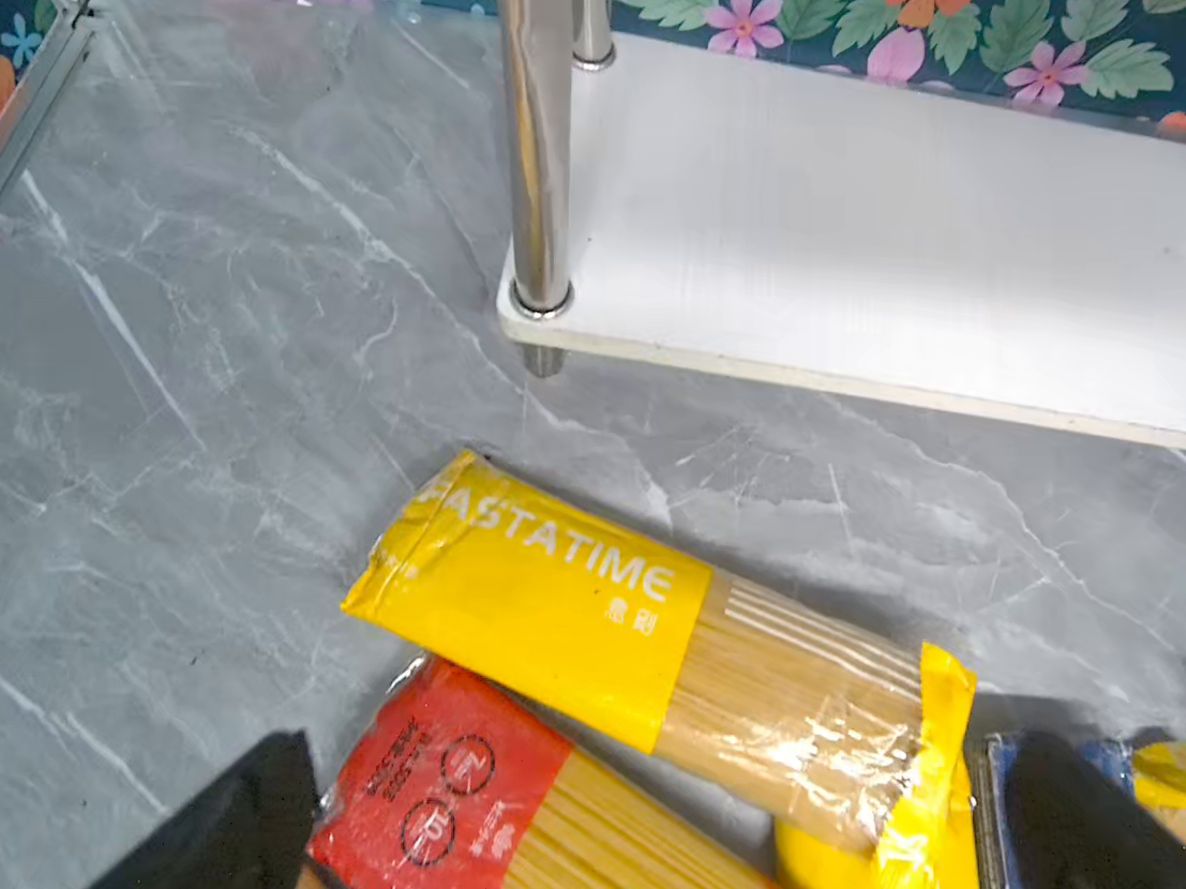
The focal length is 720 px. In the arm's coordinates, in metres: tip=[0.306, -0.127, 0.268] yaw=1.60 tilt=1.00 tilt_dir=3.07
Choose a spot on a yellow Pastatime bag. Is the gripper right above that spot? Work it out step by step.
Yellow Pastatime bag: pixel (783, 703)
Going straight down, the gripper lands at: (573, 807)
Offset right in the image ≈ 0.083 m
Offset up in the image ≈ 0.034 m
Image right, in the arm's axes = (cos(yaw), sin(yaw)) = (cos(1.60), sin(1.60)) = (-0.029, 1.000)
Image up, in the arm's axes = (-sin(yaw), cos(yaw)) = (-1.000, -0.029)
Move = offset right × image right + offset up × image up = 0.083 × (-0.029, 1.000) + 0.034 × (-1.000, -0.029) = (-0.036, 0.082) m
Goal = tip + move = (0.306, -0.127) + (-0.036, 0.082) = (0.270, -0.045) m
Length of the move = √((-0.036)² + 0.082²) = 0.090 m
Lined up (within 0.02 m)? 0.090 ≥ 0.02, so no
